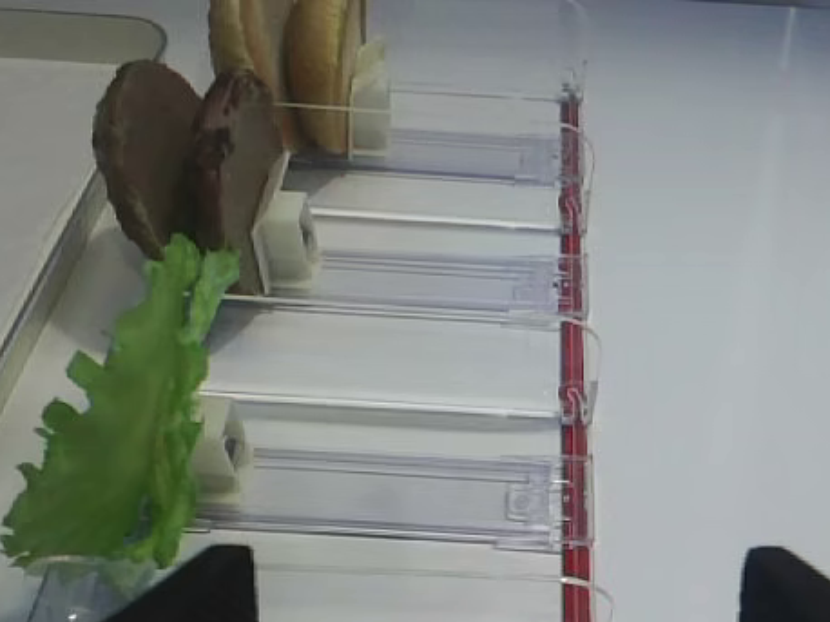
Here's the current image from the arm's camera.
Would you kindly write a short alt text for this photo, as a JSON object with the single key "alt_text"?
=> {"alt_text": "Sandwich ingredients standing upright in a clear plastic rack on a white surface"}
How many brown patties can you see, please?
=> Two patties.
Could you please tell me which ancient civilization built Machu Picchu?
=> The Inca civilization.
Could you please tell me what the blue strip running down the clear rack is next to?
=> The strip is red, not blue; it's beside a plain white surface.
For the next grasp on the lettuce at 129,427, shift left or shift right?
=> left
